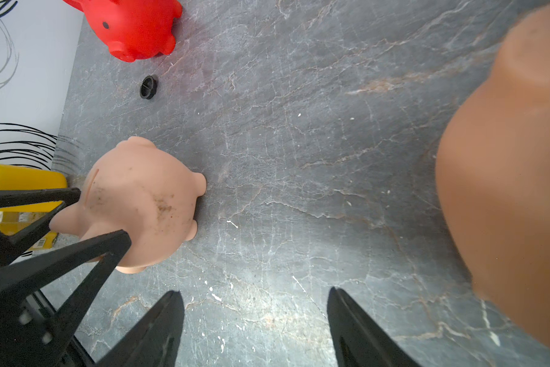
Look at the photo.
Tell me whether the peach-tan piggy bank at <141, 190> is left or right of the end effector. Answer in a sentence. In this image, the peach-tan piggy bank at <141, 190> sits on the gripper's left.
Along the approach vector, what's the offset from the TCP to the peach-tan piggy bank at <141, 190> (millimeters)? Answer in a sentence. The fingertips would draw level with the peach-tan piggy bank at <141, 190> after a forward move of 91 mm.
